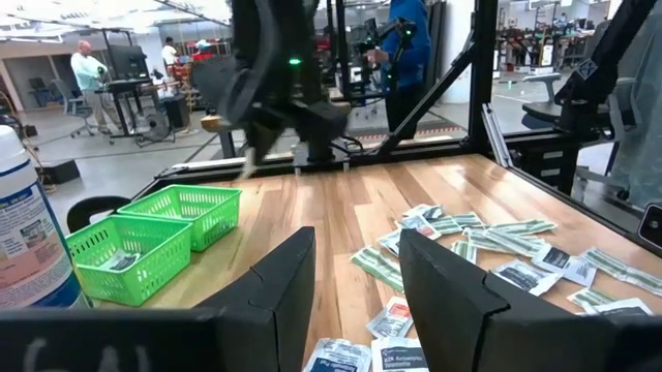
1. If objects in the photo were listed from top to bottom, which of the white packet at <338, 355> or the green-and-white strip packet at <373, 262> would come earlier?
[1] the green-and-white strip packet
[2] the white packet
1
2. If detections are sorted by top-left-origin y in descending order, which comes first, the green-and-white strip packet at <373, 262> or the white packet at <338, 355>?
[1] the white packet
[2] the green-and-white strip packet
1
